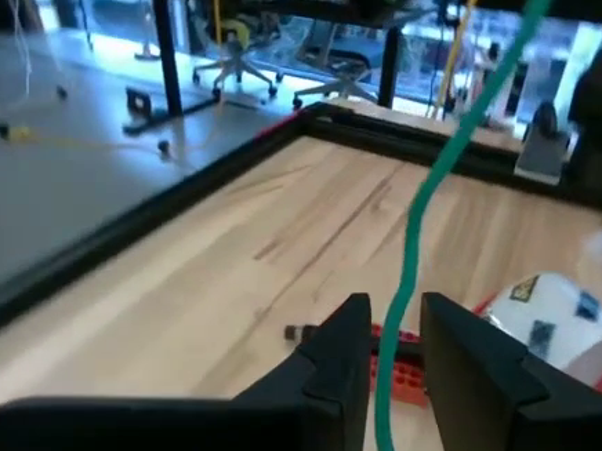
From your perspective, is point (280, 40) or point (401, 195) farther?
point (280, 40)

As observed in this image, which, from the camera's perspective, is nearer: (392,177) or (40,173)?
(392,177)

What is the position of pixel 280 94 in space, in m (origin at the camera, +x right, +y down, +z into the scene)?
(-0.140, -0.980, 3.393)

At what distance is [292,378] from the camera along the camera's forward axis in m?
0.06

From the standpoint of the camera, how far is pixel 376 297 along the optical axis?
0.35m

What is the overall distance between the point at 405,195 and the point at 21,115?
3.02 m

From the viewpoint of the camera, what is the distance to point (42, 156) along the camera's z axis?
7.854 ft

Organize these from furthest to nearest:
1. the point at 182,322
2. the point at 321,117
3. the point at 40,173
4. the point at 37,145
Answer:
1. the point at 37,145
2. the point at 40,173
3. the point at 321,117
4. the point at 182,322

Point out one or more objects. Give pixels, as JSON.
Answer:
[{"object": "green cord", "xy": [417, 208]}]

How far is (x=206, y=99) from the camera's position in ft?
10.47

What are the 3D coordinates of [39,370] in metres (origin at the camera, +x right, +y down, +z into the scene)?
(-0.161, 0.090, 0.288)

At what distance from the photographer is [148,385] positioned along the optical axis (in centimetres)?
27.9

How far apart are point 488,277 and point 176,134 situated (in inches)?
100.12

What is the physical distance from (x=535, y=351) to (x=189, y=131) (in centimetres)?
272.0

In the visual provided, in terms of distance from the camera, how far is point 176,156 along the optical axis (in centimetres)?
243.4

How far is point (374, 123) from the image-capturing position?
61.6 cm

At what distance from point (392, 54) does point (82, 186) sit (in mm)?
1542

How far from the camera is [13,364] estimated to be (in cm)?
29.1
